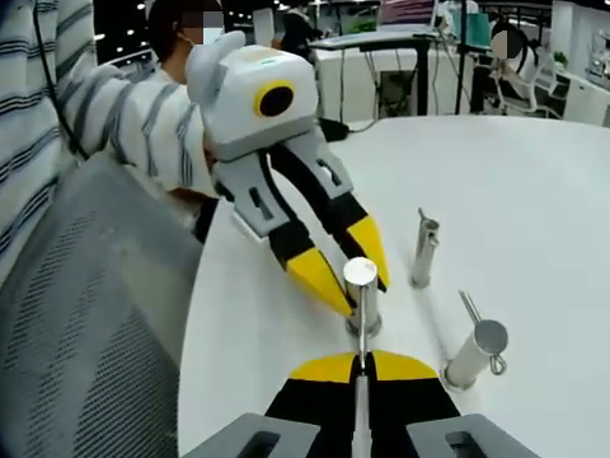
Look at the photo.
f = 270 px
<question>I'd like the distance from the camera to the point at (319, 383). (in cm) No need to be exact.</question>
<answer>8 centimetres.</answer>
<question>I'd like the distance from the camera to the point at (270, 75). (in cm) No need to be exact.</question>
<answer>13 centimetres.</answer>
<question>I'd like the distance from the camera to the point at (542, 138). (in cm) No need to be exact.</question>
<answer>37 centimetres.</answer>
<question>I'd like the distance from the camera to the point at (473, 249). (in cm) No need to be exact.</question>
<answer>21 centimetres.</answer>
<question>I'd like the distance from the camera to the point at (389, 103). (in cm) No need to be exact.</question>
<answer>189 centimetres.</answer>
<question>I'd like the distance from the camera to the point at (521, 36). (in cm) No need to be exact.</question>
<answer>109 centimetres.</answer>
